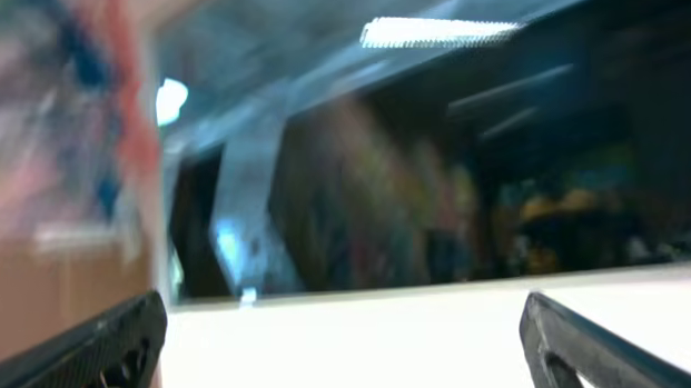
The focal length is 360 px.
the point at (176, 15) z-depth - 110.5 cm
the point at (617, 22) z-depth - 57.7 cm
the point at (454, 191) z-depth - 69.7 cm
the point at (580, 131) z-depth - 59.0 cm
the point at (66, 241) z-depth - 90.4 cm
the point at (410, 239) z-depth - 73.0 cm
